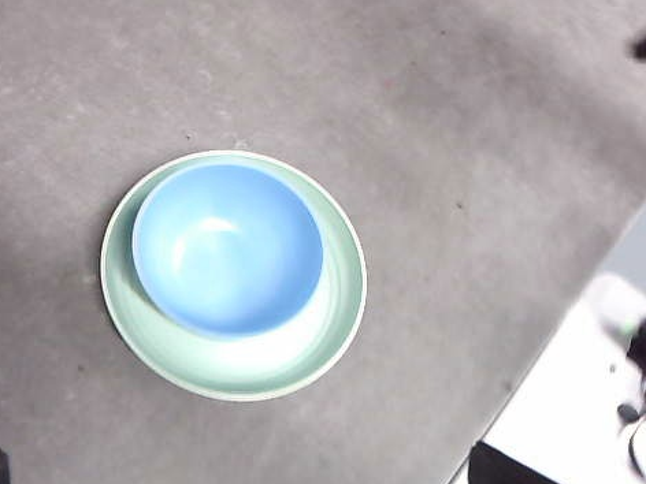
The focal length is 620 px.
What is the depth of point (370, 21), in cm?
59.6
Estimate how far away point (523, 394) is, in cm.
49.4
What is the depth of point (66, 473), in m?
0.420
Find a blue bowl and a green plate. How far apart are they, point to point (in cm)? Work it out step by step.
Blue bowl: pixel (226, 241), depth ~ 49.0 cm
Green plate: pixel (273, 364), depth ~ 46.8 cm
Difference across the image ~ 10.2 cm
Depth difference = 49.0 - 46.8 = 2.2 cm
Total distance = sqrt(difference across the image**2 + depth difference**2) = sqrt(10.2**2 + 2.2**2) = 10.4 cm
